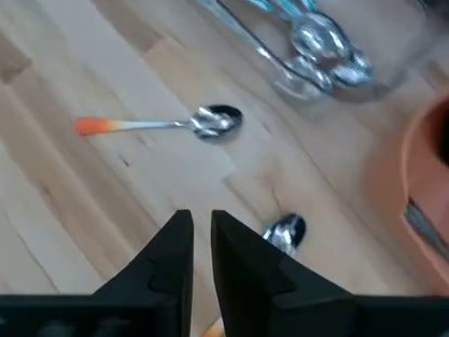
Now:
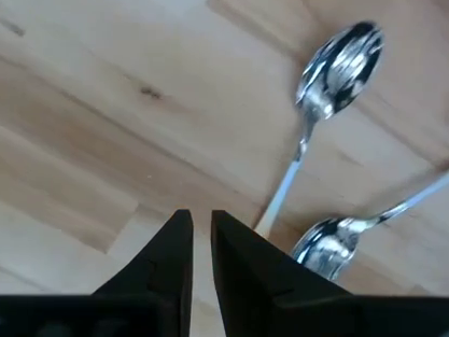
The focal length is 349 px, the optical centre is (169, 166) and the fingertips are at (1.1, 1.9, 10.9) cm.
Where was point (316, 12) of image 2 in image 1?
[277, 200]
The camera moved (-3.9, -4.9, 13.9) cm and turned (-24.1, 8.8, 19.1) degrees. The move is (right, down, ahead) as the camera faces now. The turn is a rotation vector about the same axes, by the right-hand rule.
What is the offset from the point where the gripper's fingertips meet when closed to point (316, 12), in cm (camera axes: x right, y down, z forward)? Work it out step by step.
Match in image 1: (277, 200)
Lens distortion: small
Without the rotation = (277, 200) rotated by (24.1, -8.8, -19.1) degrees = (206, 22)
Disparity in x = 206 - 316 = -110 px
Pixels from centre = 206 - 169 = 37 px
Depth = (focal length * move right - pixels from centre * move ahead) / disparity = (349 * (-3.9) - 37 * 13.9) / (-110) = (-1361.1 - 514.3) / (-110) = -1875.4 / (-110) = 17.0 cm
Right of the camera = (x - centre x) * depth / focal length = (316 - 169) * 17.0 / 349 = 7.2 cm
Down from the camera = (y - centre y) * depth / focal length = (12 - 166) * 17.0 / 349 = -7.5 cm
From the fingertips = (right, down, depth) - fingertips = (7.2, -7.5, 17.0) - (1.1, 1.9, 10.9) = (6.1, -9.4, 6.1) cm
Between the fingers? no
